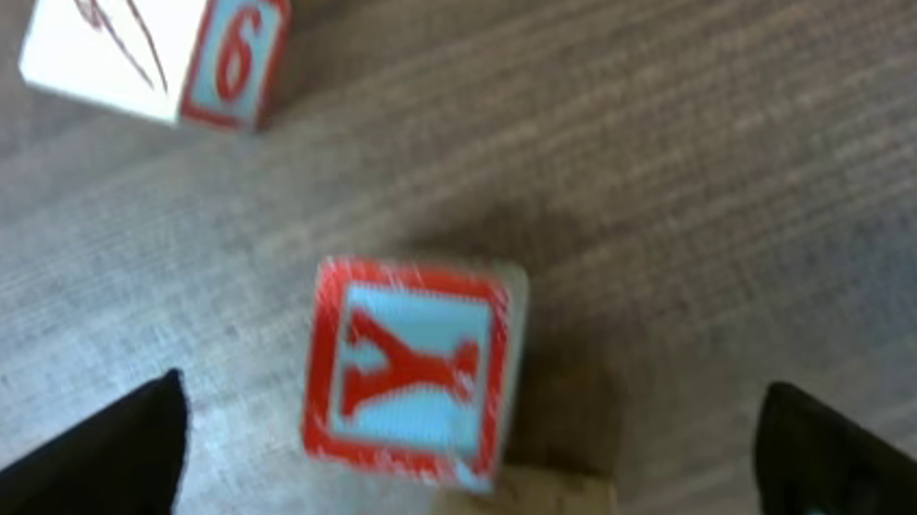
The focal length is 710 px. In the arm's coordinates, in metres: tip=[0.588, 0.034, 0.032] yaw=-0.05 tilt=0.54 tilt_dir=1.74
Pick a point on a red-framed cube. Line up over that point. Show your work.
Red-framed cube: pixel (418, 320)
Spot straight below the gripper: (482, 391)
Offset right in the image ≈ -0.010 m
Offset up in the image ≈ 0.011 m
Image right, in the arm's axes = (cos(yaw), sin(yaw)) = (cos(-0.05), sin(-0.05)) = (0.999, -0.050)
Image up, in the arm's axes = (-sin(yaw), cos(yaw)) = (0.050, 0.999)
Move = offset right * image right + offset up * image up = -0.010 * (0.999, -0.050) + 0.011 * (0.050, 0.999) = (-0.009, 0.011) m
Goal = tip + move = (0.588, 0.034) + (-0.009, 0.011) = (0.579, 0.045) m
Distance to move = sqrt((-0.009)^2 + 0.011^2) = 0.014 m
Already lined up (within 0.02 m)? 0.014 < 0.02, so yes
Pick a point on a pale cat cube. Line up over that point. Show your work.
Pale cat cube: pixel (161, 18)
Spot straight below the gripper: (482, 391)
Offset right in the image ≈ -0.053 m
Offset up in the image ≈ 0.059 m
Image right, in the arm's axes = (cos(yaw), sin(yaw)) = (cos(-0.05), sin(-0.05)) = (0.999, -0.050)
Image up, in the arm's axes = (-sin(yaw), cos(yaw)) = (0.050, 0.999)
Move = offset right * image right + offset up * image up = -0.053 * (0.999, -0.050) + 0.059 * (0.050, 0.999) = (-0.050, 0.062) m
Goal = tip + move = (0.588, 0.034) + (-0.050, 0.062) = (0.538, 0.096) m
Distance to move = sqrt((-0.050)^2 + 0.062^2) = 0.080 m
Already lined up (within 0.02 m)? 0.080 >= 0.02, so no
